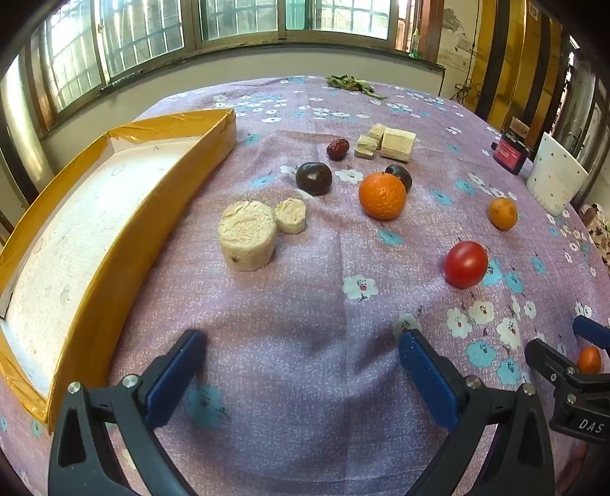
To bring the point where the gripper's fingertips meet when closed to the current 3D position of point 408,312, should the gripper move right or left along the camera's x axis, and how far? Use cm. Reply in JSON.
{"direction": "right", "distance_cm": 5.9}

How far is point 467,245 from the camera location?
0.12 metres

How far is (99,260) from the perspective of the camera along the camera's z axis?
135 mm

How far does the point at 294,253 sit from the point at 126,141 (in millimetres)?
321

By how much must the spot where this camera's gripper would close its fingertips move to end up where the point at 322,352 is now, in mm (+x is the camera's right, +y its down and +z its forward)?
(11, 9, -24)

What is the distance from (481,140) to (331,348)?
0.48 meters

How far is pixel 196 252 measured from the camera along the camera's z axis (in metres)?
0.14

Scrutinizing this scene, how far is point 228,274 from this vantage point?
133 millimetres

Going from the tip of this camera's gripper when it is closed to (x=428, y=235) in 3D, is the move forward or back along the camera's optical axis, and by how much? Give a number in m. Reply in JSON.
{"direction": "forward", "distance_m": 0.022}

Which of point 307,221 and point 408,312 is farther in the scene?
point 307,221

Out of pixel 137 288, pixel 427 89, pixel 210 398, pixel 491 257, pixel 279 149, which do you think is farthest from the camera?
pixel 427 89

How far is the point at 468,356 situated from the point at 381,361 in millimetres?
56

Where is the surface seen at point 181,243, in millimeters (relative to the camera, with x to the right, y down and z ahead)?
(-83, -13, 147)

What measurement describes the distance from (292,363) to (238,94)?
48.0cm

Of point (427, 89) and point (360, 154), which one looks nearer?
point (360, 154)

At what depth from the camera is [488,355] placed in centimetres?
9.9

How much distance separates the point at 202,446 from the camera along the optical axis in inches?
3.02

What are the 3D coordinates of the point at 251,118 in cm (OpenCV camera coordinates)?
(-7.1, -20.7, 28.5)

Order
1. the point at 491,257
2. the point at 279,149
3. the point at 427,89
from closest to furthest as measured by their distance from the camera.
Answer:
the point at 491,257 < the point at 279,149 < the point at 427,89

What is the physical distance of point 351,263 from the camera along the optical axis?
0.14 m

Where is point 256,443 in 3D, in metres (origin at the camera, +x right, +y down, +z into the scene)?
(-0.020, 0.081, 0.081)

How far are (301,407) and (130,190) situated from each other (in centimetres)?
24.4

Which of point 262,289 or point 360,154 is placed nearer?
point 262,289

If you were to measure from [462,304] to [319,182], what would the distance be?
0.426ft

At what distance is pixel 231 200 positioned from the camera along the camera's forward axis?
16.8 cm

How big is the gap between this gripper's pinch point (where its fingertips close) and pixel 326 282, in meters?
0.03

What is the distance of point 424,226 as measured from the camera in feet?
0.52
